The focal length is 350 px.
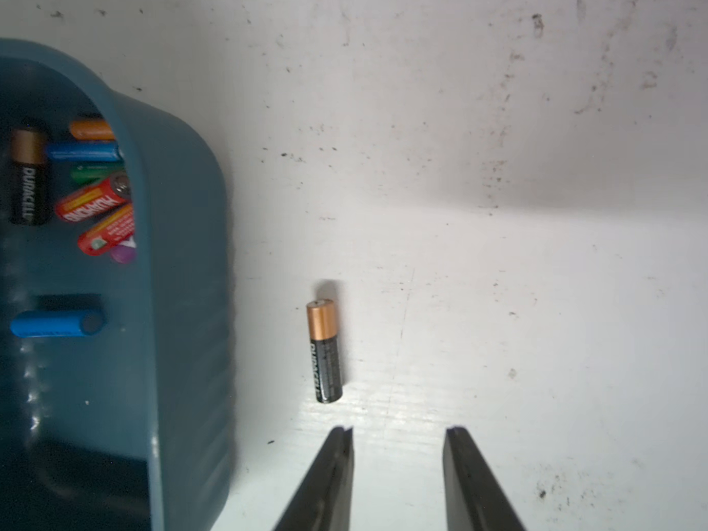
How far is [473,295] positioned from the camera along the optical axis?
0.16 metres

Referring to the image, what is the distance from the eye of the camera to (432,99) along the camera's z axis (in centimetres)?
15.1

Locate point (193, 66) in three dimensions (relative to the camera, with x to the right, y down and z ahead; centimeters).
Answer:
(-7.8, -9.2, 17.6)

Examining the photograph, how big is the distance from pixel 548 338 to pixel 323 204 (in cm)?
12.4

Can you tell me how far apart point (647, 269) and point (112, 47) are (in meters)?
0.28

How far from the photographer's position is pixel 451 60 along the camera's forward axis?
14.7 centimetres

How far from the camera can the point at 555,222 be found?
14.7 centimetres

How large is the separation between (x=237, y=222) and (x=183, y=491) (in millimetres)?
114

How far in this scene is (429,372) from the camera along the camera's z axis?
0.17 m

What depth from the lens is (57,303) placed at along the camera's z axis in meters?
0.22

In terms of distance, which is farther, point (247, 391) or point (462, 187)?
point (247, 391)

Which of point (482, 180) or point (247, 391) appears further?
point (247, 391)

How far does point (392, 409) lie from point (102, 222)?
6.84 inches

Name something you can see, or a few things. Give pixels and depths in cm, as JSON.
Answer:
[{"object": "box wall", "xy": [184, 263], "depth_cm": 14.7}]

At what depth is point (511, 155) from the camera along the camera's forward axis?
0.483 feet

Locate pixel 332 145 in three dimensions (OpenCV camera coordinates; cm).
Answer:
(-0.9, -5.4, 16.6)

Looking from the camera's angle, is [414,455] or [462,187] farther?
[414,455]

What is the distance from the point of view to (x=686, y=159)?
130 millimetres
